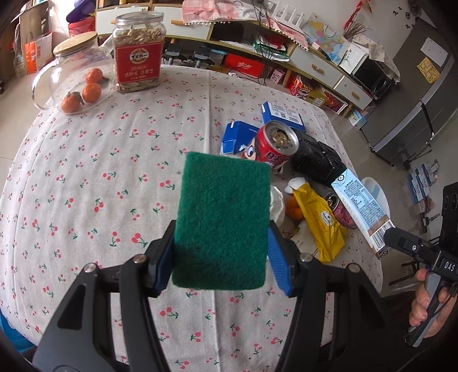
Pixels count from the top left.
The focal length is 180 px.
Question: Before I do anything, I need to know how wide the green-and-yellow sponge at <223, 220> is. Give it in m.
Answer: 0.055 m

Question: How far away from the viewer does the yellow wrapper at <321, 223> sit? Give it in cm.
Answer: 21.2 cm

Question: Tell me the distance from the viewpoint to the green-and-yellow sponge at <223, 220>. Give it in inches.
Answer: 3.9 in

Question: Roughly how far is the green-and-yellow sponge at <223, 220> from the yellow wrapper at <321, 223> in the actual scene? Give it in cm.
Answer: 18.2 cm

